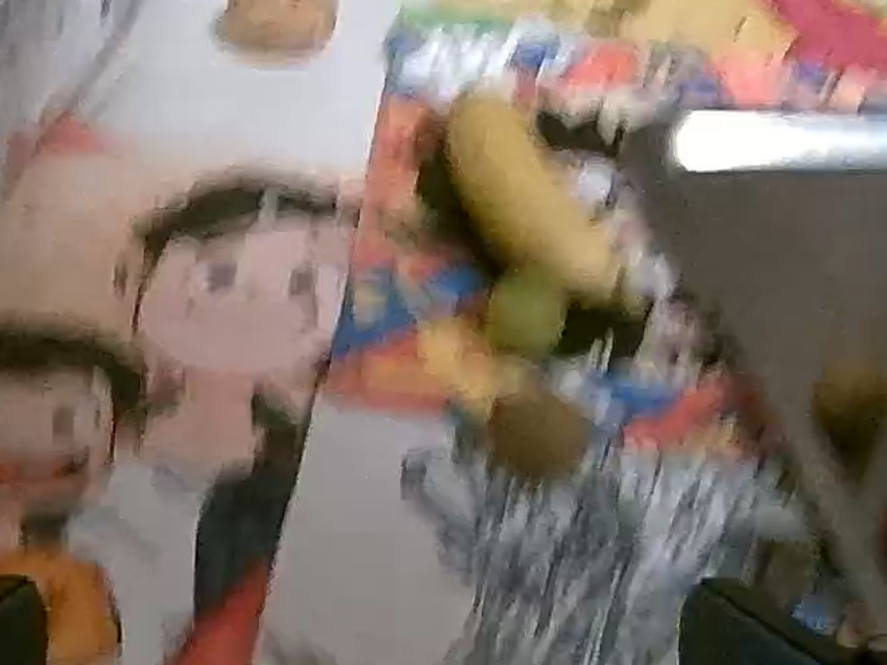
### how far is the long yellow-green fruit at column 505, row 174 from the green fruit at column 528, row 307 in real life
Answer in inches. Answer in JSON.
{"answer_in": 2.3}

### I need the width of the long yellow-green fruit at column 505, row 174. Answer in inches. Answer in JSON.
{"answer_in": 1.3}

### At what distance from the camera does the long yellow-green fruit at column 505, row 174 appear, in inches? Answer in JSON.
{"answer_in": 13.3}

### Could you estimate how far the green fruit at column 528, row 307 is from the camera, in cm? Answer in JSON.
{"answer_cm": 30.2}

